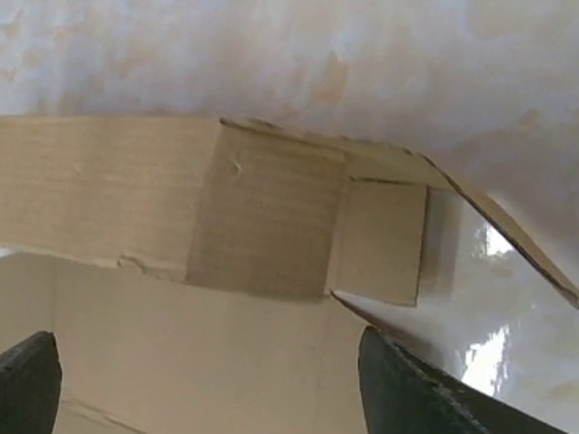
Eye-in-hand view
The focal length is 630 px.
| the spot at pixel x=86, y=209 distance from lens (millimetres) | 196 |
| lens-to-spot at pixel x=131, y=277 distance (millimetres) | 317 |
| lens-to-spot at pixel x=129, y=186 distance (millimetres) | 189 |
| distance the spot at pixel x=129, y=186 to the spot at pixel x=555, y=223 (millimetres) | 143 |
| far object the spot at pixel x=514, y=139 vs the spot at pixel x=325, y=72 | spot at pixel x=325, y=72 |
